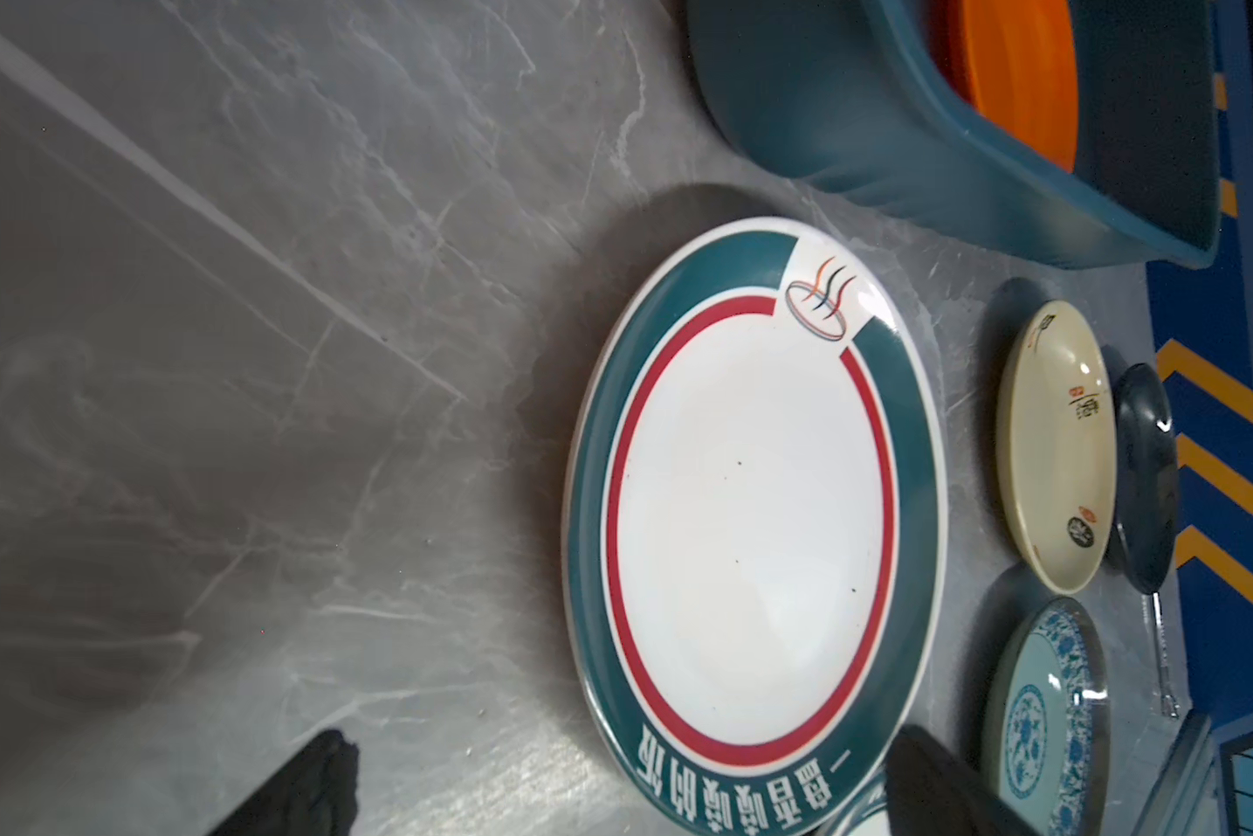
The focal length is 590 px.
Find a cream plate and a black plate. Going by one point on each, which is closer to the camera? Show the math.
Cream plate: at (1054, 395), depth ≈ 36.3 cm
Black plate: at (1146, 442), depth ≈ 44.3 cm
Comparison: 36.3 < 44.3
Closer: cream plate
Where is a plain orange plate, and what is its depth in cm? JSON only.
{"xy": [1013, 31], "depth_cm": 32.8}
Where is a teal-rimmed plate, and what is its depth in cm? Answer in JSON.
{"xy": [757, 489], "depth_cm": 20.2}
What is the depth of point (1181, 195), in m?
0.335
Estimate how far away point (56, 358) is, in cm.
10.2
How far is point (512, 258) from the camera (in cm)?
15.4
